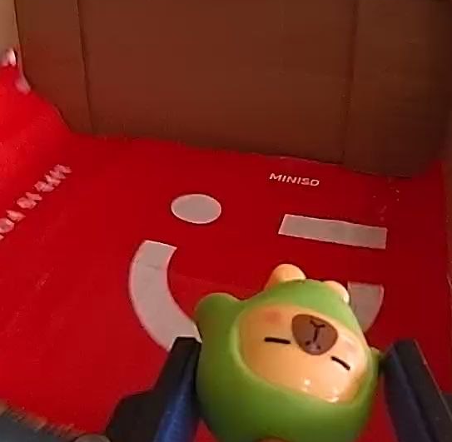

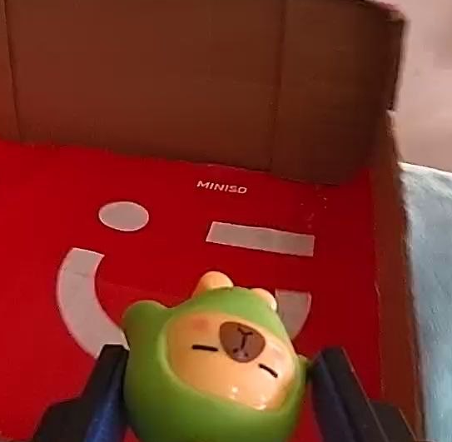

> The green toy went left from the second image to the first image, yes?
no
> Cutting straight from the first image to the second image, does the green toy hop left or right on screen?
left
